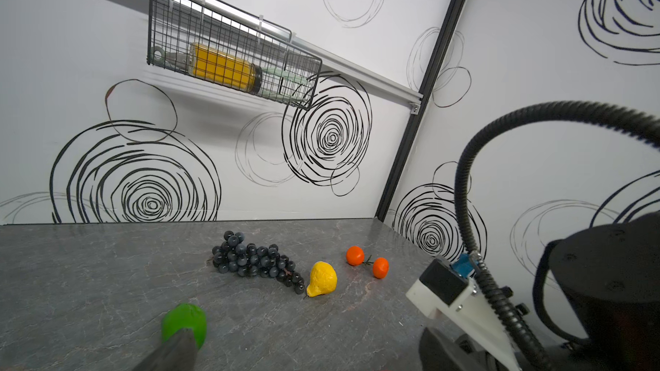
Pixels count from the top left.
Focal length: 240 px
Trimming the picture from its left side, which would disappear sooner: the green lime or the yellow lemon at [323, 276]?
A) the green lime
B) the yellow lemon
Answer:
A)
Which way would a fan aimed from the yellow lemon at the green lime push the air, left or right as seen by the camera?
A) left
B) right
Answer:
A)
